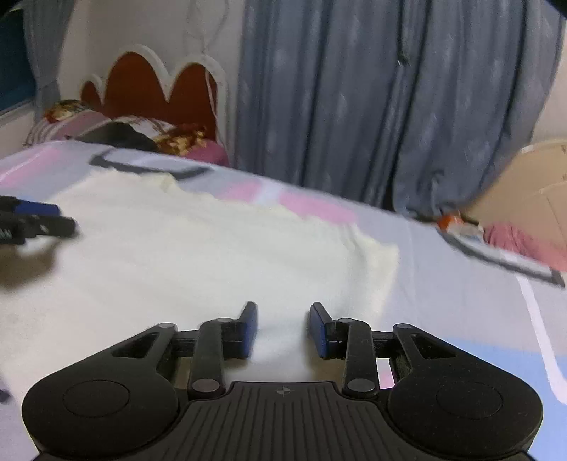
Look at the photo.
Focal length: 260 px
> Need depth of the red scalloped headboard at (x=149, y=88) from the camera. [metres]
1.171
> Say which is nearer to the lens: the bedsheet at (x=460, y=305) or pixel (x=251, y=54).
bedsheet at (x=460, y=305)
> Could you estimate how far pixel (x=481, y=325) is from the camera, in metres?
0.168
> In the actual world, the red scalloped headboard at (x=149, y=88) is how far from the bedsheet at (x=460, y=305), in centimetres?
165.6
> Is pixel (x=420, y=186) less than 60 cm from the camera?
No.
